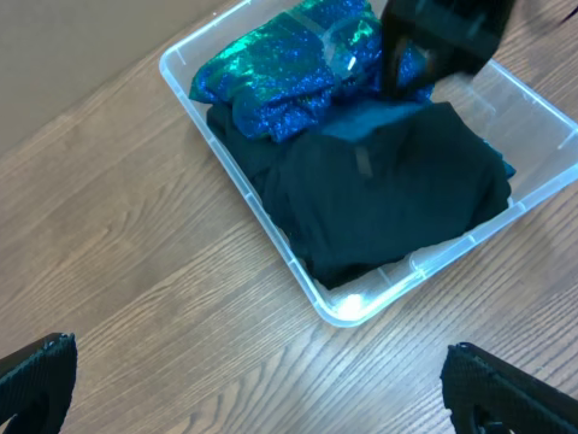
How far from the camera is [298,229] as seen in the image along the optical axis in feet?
1.190

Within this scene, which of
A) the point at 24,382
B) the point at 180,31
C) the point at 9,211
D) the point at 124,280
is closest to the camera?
the point at 24,382

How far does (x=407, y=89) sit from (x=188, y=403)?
40.0 cm

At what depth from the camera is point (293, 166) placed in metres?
0.373

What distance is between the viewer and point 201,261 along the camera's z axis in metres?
0.505

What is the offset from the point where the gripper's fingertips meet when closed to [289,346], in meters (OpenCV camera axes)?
(0.007, 0.115, 0.355)

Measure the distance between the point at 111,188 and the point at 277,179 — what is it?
1.047 feet

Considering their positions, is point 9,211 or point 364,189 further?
point 9,211

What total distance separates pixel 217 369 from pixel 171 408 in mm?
69

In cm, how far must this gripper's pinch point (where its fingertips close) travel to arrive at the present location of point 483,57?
21.3

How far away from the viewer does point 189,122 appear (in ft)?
1.942

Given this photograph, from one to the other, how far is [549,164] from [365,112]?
7.22 inches

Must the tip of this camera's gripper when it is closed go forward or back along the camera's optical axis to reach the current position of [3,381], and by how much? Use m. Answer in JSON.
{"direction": "back", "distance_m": 0.029}

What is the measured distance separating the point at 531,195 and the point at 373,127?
0.162m

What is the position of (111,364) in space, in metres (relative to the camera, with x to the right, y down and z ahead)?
(-0.223, 0.185, 0.473)

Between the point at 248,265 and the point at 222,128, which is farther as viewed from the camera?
the point at 248,265

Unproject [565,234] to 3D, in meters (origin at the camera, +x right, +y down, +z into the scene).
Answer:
(0.307, 0.019, 0.453)

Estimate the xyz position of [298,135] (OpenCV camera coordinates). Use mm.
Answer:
(9, -85, 410)

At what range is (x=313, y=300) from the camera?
332 mm

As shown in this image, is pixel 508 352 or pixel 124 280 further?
pixel 124 280

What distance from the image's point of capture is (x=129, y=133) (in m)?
0.603

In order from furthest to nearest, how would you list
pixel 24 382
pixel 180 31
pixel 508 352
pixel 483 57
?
pixel 180 31
pixel 508 352
pixel 483 57
pixel 24 382

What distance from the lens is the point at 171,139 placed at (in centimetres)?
58.6

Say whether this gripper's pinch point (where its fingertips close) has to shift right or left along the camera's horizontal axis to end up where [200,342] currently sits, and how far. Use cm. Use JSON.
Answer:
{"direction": "left", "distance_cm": 10.0}

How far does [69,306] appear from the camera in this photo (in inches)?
20.11

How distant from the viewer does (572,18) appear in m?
0.552

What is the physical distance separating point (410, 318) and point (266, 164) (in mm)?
233
